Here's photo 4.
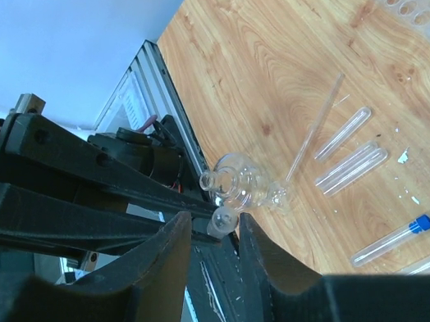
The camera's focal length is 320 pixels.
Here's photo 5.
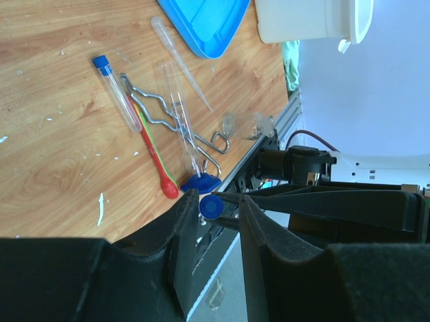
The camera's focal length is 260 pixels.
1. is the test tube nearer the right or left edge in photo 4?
right
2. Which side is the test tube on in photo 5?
left
